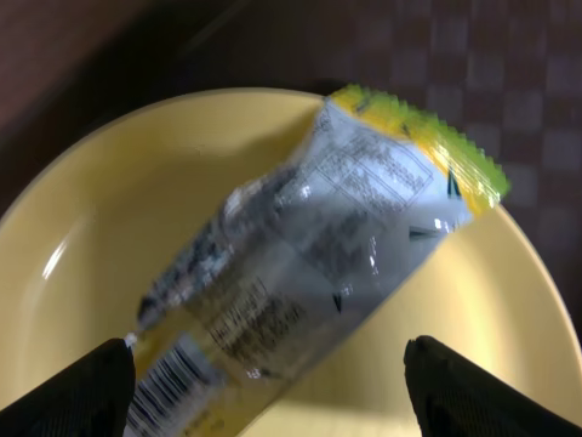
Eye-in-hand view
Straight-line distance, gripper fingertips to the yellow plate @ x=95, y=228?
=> The gap is 0.077 meters.
